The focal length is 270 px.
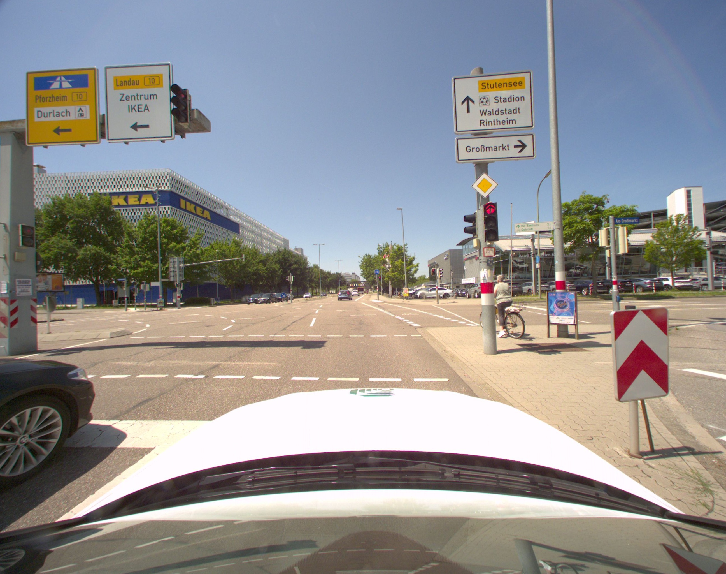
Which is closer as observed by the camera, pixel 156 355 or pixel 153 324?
pixel 156 355

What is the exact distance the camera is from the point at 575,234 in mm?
19282

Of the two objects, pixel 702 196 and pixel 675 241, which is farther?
pixel 702 196

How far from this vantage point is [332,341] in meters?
7.70

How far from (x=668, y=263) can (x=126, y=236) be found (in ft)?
223

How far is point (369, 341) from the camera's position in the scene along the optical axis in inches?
300

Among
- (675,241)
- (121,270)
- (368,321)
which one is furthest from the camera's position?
(121,270)

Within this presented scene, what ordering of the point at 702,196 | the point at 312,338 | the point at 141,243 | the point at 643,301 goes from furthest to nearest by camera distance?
the point at 702,196 → the point at 141,243 → the point at 643,301 → the point at 312,338

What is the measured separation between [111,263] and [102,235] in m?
6.15

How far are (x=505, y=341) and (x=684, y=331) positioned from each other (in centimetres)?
535

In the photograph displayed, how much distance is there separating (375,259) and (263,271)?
85.7 ft

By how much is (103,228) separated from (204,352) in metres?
63.1

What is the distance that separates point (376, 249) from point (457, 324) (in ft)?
186

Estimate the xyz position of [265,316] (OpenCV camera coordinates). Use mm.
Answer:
(-5774, 1751, 15331)

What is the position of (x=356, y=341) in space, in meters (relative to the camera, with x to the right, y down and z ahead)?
(-0.32, 1.60, 7.84)

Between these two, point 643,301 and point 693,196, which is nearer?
point 643,301

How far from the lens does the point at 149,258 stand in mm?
41805

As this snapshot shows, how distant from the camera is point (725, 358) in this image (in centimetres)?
506

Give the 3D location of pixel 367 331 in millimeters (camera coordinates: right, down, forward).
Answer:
(-19, 1563, 9234)

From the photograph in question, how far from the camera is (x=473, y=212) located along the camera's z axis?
626 cm

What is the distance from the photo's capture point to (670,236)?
24.3 meters

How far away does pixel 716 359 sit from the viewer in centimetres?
508

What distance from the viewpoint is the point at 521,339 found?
7329 millimetres
